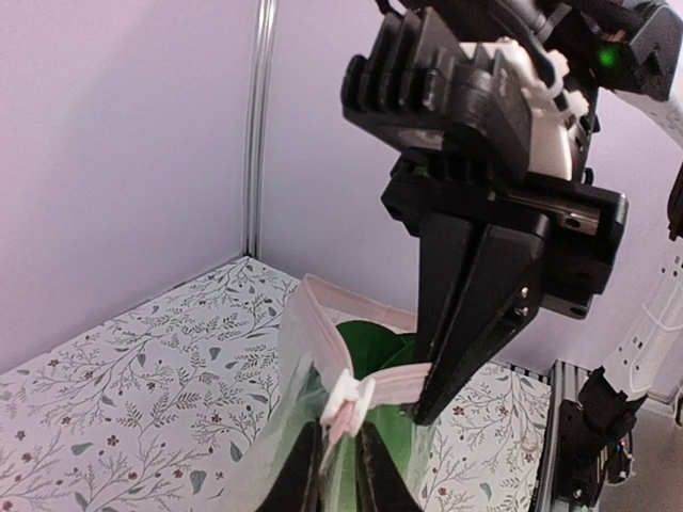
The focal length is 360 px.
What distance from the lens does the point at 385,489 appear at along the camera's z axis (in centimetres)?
6.1

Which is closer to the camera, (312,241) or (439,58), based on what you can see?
(439,58)

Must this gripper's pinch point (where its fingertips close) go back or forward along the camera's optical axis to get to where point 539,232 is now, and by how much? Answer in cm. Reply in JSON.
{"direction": "forward", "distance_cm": 1.9}

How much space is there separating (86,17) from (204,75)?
263 millimetres

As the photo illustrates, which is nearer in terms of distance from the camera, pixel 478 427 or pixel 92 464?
pixel 92 464

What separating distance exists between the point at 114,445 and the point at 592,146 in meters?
0.798

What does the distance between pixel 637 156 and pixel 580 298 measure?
500mm

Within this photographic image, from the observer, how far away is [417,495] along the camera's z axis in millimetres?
354

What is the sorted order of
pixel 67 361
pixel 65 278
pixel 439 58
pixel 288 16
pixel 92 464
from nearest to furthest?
pixel 439 58 < pixel 92 464 < pixel 67 361 < pixel 65 278 < pixel 288 16

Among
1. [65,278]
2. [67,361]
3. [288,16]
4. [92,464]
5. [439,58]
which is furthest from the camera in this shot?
[288,16]

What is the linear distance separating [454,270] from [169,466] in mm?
407

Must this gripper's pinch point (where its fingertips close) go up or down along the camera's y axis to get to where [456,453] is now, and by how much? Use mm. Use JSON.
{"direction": "down", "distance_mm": 215}

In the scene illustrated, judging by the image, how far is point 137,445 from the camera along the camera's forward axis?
0.358 m

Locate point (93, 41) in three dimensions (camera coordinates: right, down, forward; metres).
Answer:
(-0.362, -0.311, 0.391)

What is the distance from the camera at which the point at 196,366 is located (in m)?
0.503

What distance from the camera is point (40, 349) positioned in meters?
0.451

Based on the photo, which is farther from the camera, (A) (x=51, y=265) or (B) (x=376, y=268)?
(B) (x=376, y=268)

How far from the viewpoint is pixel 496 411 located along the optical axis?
48.3 cm

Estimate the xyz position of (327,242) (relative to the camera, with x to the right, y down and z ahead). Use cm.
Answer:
(-2.4, -1.8, 77.7)

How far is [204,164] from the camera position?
2.239ft

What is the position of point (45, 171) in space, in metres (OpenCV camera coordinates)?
(-0.426, -0.116, 0.402)

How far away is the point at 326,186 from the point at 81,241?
0.476 m

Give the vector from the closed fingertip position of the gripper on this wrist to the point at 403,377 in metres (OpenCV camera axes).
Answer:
(0.021, -0.010, 0.021)

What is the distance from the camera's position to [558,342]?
1.932ft

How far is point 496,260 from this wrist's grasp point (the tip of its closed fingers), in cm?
7.7

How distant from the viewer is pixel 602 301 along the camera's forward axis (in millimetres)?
527

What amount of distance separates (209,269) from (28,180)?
1.487ft
